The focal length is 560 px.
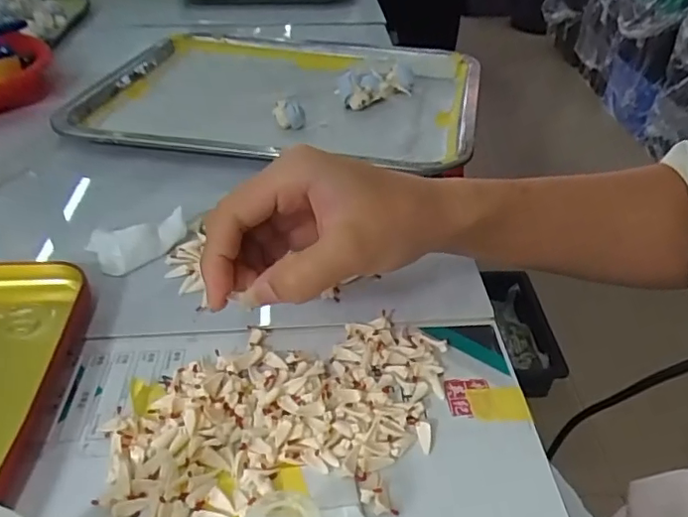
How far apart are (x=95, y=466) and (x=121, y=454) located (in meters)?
0.015

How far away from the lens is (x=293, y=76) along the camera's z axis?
1.917ft

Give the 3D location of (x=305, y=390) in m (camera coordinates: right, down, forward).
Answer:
(-0.018, 0.063, 0.266)

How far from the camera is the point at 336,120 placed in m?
0.515

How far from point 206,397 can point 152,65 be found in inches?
17.93

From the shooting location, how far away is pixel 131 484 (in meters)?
0.233

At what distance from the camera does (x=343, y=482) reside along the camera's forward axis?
0.764 ft

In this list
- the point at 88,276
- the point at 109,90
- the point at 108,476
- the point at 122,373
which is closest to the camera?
the point at 108,476

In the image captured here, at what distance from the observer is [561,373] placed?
1.087 m

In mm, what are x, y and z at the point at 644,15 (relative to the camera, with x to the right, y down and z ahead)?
(1326, -1071, 2443)

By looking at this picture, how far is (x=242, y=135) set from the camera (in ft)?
1.703

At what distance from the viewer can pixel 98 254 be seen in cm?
34.9

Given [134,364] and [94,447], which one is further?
[134,364]

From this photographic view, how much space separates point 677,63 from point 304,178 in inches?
96.30

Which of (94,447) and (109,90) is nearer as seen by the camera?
(94,447)

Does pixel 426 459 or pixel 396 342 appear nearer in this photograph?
pixel 426 459

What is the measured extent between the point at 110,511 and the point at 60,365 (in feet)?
0.319

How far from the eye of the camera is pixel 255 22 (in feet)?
2.789

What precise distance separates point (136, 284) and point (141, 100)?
26.6 centimetres

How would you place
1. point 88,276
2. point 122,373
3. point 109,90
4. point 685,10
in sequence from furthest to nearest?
1. point 685,10
2. point 109,90
3. point 88,276
4. point 122,373

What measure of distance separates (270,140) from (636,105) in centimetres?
253.7

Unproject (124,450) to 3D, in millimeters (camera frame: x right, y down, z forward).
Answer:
(-94, 82, 242)

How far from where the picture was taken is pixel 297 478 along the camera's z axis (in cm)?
23.7
